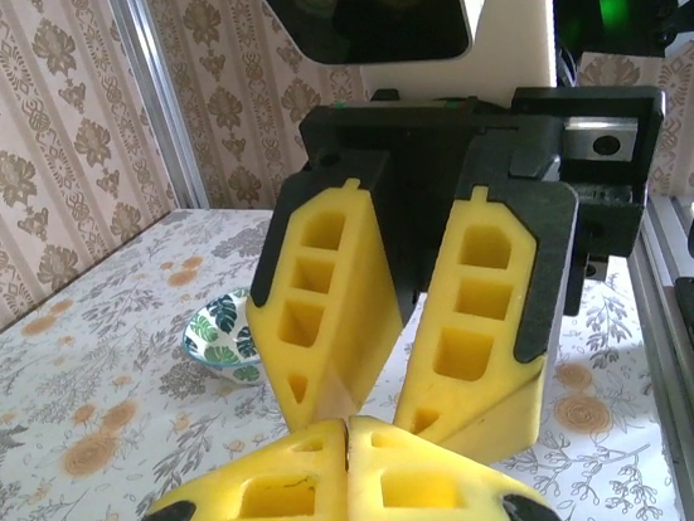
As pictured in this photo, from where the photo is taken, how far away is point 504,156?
4.49 inches

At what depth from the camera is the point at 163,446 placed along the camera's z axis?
404 millimetres

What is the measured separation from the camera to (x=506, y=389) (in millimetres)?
92

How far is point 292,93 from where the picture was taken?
75.3 centimetres

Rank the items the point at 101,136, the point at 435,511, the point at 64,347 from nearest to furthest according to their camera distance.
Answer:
the point at 435,511, the point at 64,347, the point at 101,136

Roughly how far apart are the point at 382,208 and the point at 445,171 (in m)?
0.020

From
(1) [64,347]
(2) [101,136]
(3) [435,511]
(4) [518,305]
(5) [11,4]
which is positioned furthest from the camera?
(2) [101,136]

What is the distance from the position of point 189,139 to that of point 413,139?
820 millimetres

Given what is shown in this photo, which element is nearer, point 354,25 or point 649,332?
point 354,25

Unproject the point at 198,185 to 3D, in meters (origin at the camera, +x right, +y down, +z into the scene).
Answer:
(-0.276, -0.139, 0.906)

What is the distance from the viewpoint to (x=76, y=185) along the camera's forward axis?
27.89 inches

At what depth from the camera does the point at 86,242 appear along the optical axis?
0.728 meters

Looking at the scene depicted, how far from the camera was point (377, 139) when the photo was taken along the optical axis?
0.437 ft

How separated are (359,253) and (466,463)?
0.188ft

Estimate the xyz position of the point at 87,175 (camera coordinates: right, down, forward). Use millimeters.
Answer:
(-389, -128, 726)

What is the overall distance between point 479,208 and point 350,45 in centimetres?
4.8

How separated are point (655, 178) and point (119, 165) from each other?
0.783 m

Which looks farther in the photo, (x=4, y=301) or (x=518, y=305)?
(x=4, y=301)

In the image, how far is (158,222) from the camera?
0.860 meters

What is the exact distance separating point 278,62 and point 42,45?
1.051ft

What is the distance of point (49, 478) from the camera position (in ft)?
1.278

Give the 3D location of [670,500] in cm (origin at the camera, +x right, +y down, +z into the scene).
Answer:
(20.3, 15.0, 30.7)

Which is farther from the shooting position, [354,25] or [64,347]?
[64,347]
